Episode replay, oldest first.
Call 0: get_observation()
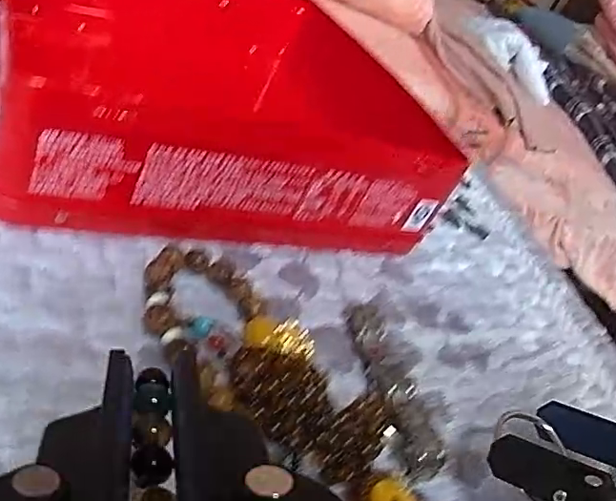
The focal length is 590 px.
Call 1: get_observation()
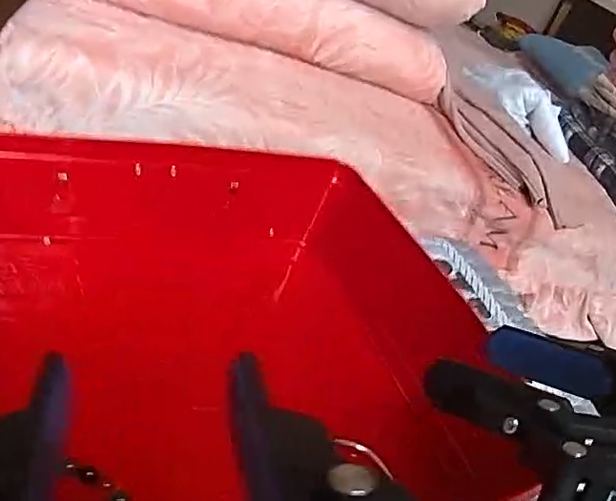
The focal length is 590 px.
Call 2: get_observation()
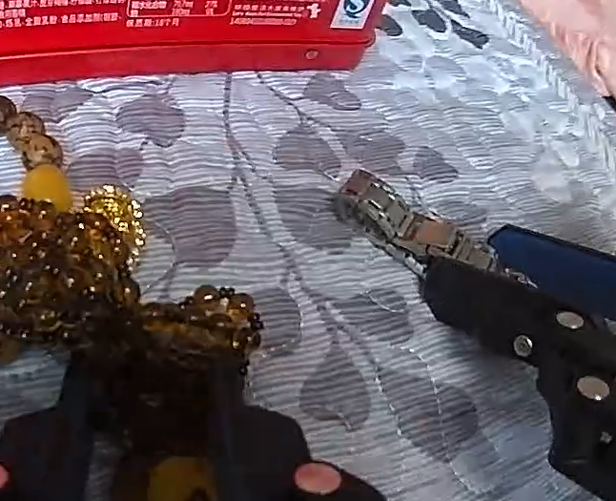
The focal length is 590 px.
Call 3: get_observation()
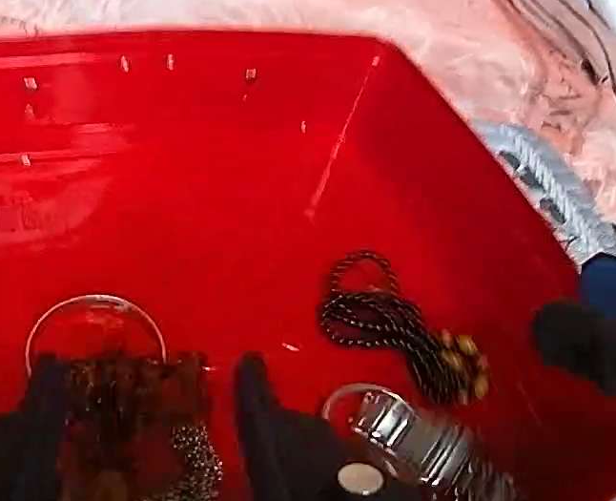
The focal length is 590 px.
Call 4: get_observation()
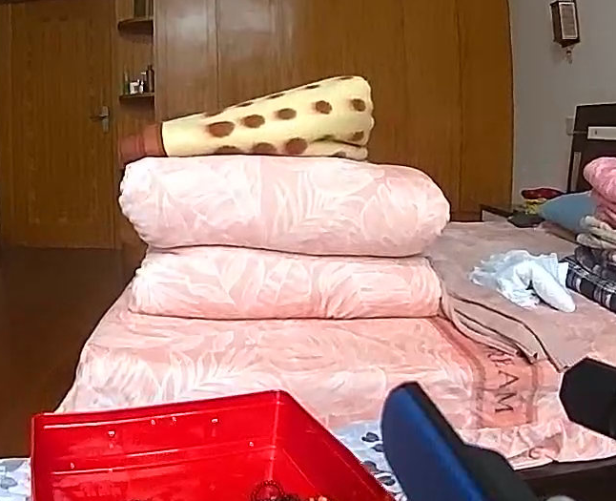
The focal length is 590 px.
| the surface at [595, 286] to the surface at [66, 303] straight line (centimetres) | 223.8 |
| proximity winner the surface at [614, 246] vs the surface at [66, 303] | surface at [614, 246] |
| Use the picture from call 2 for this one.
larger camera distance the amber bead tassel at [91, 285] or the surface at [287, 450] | amber bead tassel at [91, 285] |
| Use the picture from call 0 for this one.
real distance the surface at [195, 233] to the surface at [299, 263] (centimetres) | 5.8 |
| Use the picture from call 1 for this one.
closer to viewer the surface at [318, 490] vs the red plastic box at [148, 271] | surface at [318, 490] |
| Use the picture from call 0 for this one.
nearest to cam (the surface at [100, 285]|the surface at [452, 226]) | surface at [100, 285] |
